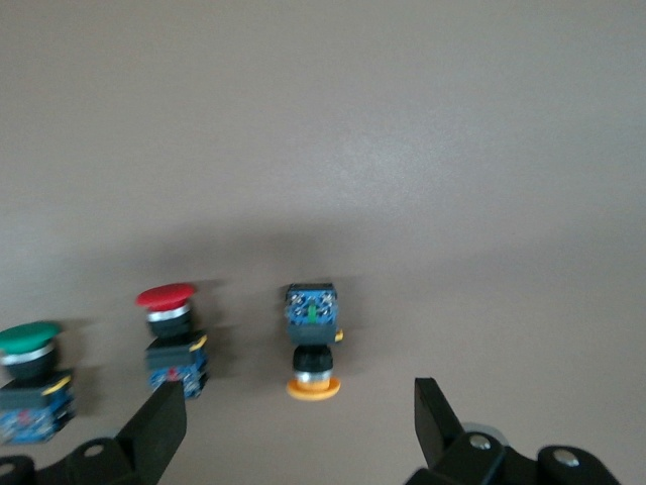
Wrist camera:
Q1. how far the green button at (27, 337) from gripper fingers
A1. 22.2 centimetres

